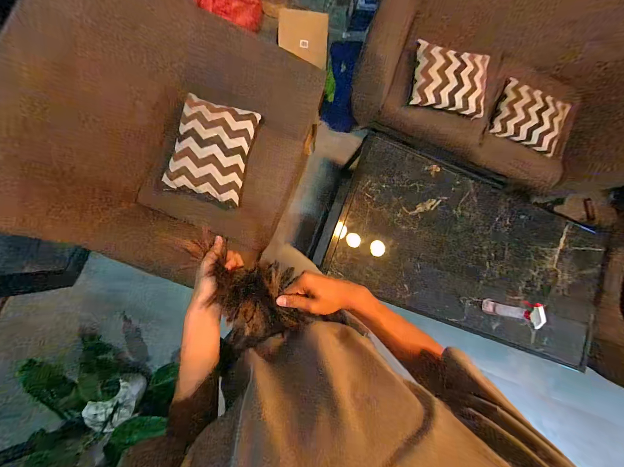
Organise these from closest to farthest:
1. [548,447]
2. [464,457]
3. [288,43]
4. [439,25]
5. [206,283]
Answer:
[464,457] → [548,447] → [206,283] → [439,25] → [288,43]

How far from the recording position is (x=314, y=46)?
134.7cm

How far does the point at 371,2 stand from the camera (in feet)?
4.81

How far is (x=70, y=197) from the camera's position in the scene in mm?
732

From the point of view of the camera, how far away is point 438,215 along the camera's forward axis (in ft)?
3.75

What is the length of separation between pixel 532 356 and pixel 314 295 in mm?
1097

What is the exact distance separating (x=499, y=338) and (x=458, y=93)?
1.02m

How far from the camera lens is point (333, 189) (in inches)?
61.14

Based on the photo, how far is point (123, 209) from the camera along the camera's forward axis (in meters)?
0.86

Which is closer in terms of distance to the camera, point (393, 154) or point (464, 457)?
point (464, 457)

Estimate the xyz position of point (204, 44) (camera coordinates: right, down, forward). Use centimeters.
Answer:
(-37.1, -65.1, 92.9)

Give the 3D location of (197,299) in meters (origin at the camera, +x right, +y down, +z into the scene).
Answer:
(-0.190, 0.109, 0.447)

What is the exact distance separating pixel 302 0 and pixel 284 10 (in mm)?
418

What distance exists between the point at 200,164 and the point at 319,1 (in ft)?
4.33

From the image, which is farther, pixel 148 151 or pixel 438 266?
pixel 438 266

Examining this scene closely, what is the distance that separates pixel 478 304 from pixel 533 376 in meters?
0.40

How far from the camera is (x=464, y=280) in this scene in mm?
1189

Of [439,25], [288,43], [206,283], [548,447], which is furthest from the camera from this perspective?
[288,43]

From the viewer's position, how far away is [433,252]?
1154mm

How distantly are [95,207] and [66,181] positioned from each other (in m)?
0.10

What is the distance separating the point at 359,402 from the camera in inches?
10.22

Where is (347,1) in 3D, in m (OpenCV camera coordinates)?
(0.199, -1.296, 1.504)

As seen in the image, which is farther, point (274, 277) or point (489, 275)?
point (489, 275)
